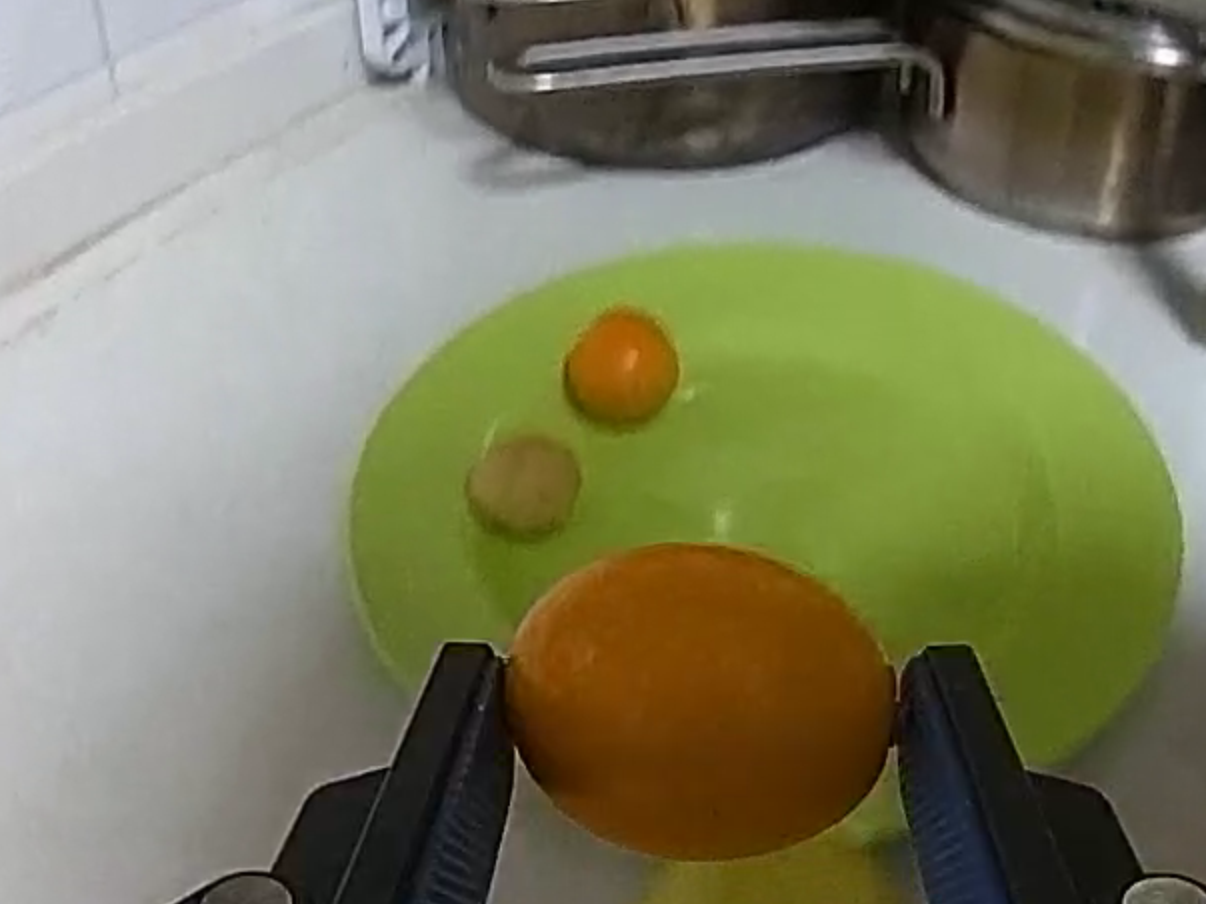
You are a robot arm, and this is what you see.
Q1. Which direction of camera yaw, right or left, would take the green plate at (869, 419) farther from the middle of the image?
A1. left

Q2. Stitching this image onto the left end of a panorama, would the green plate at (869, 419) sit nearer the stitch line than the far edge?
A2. yes

